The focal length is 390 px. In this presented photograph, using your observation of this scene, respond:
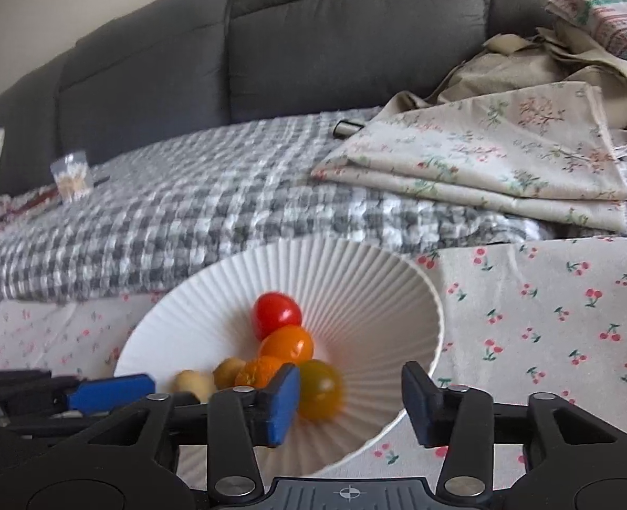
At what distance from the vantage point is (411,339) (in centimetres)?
21.6

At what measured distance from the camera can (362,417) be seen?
0.18 meters

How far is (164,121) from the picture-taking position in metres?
0.87

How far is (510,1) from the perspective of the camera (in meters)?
0.62

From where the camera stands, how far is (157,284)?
1.249ft

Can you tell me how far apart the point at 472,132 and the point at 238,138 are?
43.7 centimetres

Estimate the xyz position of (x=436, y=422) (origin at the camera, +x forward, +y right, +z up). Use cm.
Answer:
(8.6, 2.9, -4.1)

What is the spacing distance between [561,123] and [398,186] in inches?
8.79

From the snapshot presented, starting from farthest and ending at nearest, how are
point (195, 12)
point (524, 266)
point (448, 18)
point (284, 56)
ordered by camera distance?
point (195, 12)
point (284, 56)
point (448, 18)
point (524, 266)

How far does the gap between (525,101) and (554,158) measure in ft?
0.34

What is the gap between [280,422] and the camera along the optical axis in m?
0.10

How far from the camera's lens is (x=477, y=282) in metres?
0.28

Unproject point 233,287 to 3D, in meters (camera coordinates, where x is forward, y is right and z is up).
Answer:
(0.317, -0.065, -0.026)

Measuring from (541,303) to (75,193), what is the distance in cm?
71.2

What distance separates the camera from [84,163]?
2.028 feet

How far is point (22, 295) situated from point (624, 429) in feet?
2.17

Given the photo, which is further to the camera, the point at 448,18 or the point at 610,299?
the point at 448,18

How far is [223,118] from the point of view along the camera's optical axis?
88.1cm

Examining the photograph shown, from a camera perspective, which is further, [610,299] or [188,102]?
[188,102]

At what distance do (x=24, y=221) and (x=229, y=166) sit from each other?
1.924ft

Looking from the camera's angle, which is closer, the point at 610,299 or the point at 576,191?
the point at 610,299

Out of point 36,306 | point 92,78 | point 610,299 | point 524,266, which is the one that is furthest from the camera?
point 92,78

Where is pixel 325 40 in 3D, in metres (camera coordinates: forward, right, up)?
(0.729, 0.015, 0.446)
